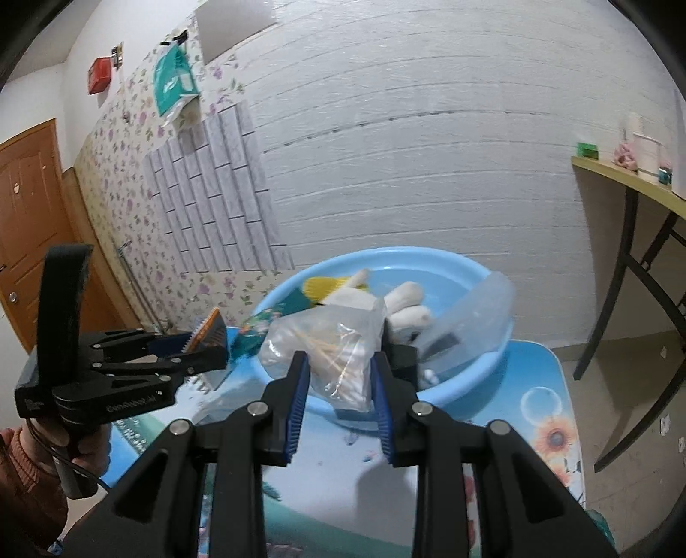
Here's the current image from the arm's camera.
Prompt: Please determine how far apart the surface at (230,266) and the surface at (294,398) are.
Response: Approximately 98.5 cm.

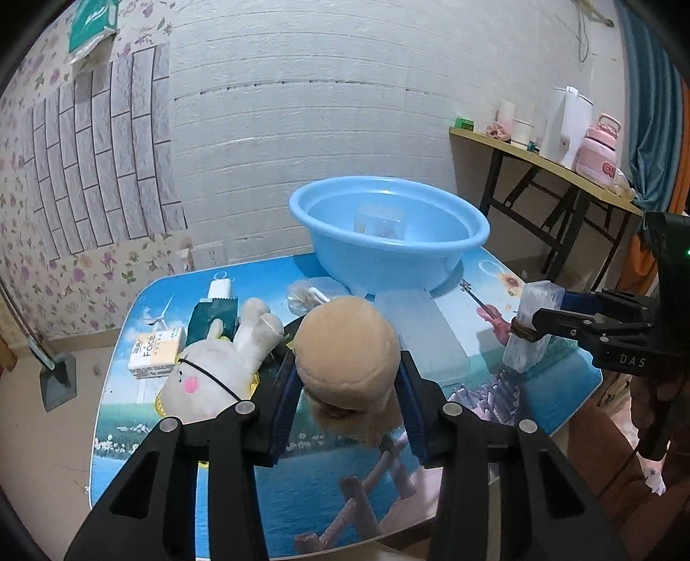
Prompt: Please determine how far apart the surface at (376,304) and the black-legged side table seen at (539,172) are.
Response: Approximately 95.5 cm.

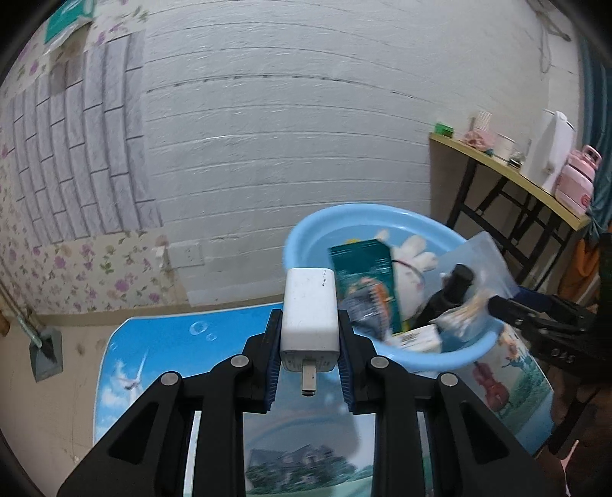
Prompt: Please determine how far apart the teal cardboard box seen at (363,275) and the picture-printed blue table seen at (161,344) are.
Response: Approximately 23.9 cm.

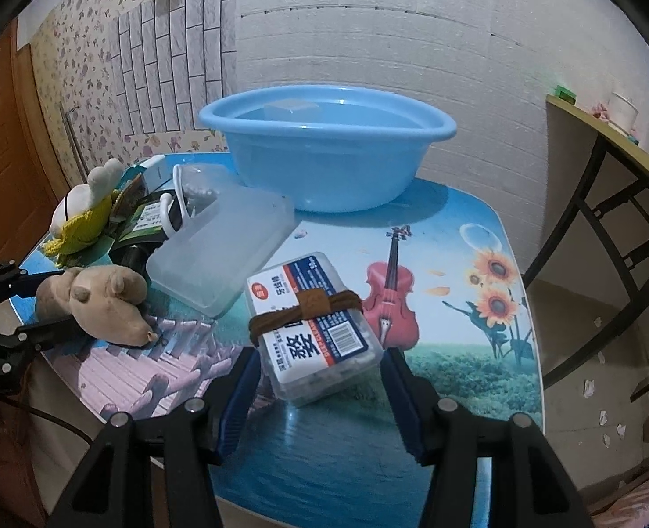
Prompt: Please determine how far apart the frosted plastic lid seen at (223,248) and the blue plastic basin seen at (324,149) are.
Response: Approximately 9.4 cm.

